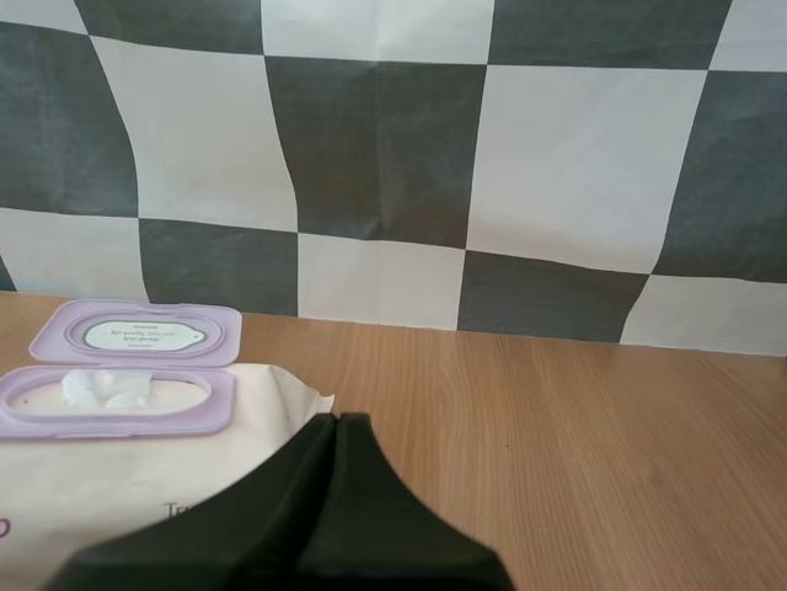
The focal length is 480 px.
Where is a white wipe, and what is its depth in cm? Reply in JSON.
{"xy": [102, 388], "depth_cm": 24.0}
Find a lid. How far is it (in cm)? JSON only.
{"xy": [89, 331], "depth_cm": 28.3}
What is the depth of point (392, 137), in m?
0.366
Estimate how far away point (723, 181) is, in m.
0.360
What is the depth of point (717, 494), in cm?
30.4
